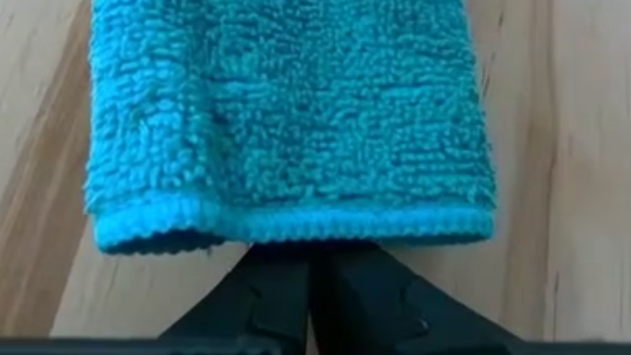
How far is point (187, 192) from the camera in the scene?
78 mm

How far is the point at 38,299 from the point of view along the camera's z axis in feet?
0.339

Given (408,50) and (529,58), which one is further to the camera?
(529,58)

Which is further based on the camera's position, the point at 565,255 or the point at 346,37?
the point at 565,255

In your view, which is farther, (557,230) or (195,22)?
(557,230)

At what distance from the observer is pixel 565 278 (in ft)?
0.404

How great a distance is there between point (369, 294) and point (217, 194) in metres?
0.027

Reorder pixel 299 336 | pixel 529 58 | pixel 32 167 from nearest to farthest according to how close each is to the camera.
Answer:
1. pixel 299 336
2. pixel 32 167
3. pixel 529 58

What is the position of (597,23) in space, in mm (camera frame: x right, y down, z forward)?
(72, -40, 141)

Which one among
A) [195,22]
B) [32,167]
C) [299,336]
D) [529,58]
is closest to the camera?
[299,336]

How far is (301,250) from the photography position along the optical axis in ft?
0.279

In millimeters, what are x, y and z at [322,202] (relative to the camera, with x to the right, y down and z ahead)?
(1, 4, 87)

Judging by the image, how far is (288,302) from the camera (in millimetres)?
68

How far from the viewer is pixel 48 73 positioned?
0.113 meters

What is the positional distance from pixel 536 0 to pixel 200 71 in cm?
9.6

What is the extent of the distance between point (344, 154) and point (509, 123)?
5.8cm

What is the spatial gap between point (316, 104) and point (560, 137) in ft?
0.233

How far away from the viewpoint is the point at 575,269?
0.407 feet

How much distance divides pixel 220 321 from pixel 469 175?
0.051 meters

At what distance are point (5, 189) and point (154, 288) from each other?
3.8 centimetres

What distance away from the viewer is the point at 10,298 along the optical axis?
102mm

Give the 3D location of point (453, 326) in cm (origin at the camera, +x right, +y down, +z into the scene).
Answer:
(1.5, 1.7, 6.3)

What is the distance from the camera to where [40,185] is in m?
0.108
